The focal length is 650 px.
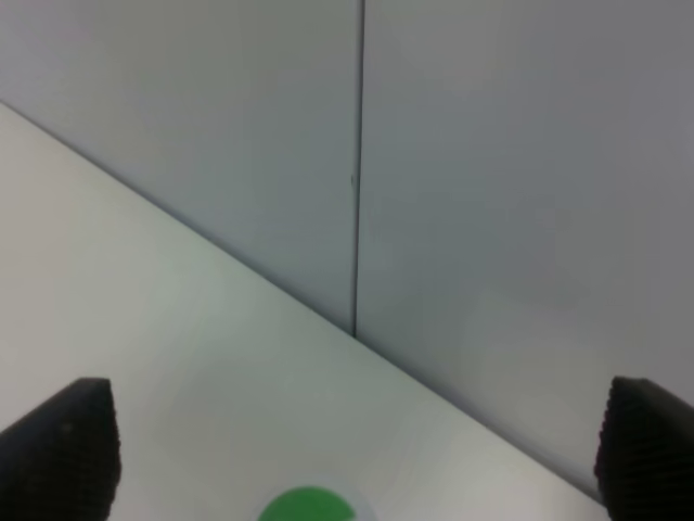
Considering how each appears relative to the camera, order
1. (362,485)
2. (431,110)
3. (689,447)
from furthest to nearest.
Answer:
(362,485) → (431,110) → (689,447)

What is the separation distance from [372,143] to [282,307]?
218mm

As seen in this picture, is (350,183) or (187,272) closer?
(350,183)

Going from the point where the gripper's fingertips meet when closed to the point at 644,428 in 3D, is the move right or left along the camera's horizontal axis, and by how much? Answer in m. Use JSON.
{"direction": "right", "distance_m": 0.044}

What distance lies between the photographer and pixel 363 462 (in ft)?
1.413

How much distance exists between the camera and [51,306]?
489mm

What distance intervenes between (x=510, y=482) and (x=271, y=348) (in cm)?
18.9

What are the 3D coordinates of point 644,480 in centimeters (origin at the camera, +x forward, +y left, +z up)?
(10.7, -4.8, -3.5)

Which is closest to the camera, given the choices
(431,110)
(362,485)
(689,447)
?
(689,447)

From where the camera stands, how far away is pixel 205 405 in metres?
0.450

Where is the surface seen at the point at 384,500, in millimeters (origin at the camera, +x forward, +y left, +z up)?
(414, -25, -148)

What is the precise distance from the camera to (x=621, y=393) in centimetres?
11.4

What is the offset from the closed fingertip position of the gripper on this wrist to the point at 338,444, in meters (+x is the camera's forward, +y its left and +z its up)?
(0.319, 0.008, -0.090)

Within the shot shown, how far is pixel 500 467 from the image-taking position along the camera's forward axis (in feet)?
1.434

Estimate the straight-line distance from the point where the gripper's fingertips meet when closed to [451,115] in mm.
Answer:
194

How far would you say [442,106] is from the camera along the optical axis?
0.284 m

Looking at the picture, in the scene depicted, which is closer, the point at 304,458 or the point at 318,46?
the point at 318,46

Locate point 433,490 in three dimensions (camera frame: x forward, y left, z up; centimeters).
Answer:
(42.2, -5.7, -14.4)

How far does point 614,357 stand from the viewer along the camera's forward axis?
0.327 m

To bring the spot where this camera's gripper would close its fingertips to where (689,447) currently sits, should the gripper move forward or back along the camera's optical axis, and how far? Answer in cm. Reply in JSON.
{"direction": "back", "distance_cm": 2.4}

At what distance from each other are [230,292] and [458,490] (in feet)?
0.741

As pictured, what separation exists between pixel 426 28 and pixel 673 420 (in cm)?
20.1

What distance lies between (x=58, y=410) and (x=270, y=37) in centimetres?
25.7

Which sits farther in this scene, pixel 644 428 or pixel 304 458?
pixel 304 458

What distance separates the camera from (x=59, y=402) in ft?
0.342

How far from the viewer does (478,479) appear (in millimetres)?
430

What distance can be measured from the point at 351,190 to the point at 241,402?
18.1cm
